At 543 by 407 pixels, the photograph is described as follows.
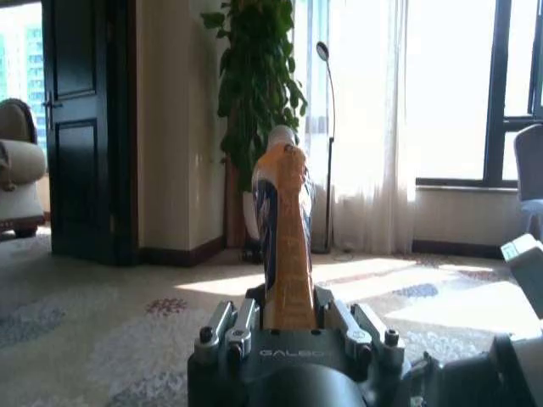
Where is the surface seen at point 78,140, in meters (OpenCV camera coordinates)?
(-1.466, -0.360, 2.041)

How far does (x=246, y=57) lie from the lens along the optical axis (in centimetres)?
204.0

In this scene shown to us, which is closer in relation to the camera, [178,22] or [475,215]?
[178,22]

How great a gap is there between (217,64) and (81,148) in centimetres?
116.3

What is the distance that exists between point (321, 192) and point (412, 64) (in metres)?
1.212

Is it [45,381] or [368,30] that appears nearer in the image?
[45,381]

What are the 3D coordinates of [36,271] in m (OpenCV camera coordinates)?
(-1.553, 0.328, 1.776)

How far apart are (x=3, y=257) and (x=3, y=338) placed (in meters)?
1.332

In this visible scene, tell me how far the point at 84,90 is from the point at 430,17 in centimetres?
299.4

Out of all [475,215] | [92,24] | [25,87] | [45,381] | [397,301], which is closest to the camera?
[45,381]

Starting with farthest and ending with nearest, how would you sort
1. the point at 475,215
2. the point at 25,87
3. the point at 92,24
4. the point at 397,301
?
the point at 25,87 > the point at 475,215 > the point at 92,24 > the point at 397,301

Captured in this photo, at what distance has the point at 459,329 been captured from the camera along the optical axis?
4.107 feet

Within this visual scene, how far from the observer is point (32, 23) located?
132.03 inches

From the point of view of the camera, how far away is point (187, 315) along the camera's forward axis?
1.312 metres

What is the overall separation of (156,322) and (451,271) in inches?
79.70

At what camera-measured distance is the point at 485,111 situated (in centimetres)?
258.6

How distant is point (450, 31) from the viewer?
2.571 metres

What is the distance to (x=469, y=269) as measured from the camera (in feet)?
6.949

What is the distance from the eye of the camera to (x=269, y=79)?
2043 millimetres

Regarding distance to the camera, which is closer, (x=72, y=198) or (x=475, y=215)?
(x=72, y=198)

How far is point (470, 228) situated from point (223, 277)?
2.220m

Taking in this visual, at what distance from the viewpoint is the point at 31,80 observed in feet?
10.635

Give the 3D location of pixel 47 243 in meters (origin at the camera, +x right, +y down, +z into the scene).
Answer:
(-1.984, 0.257, 2.387)
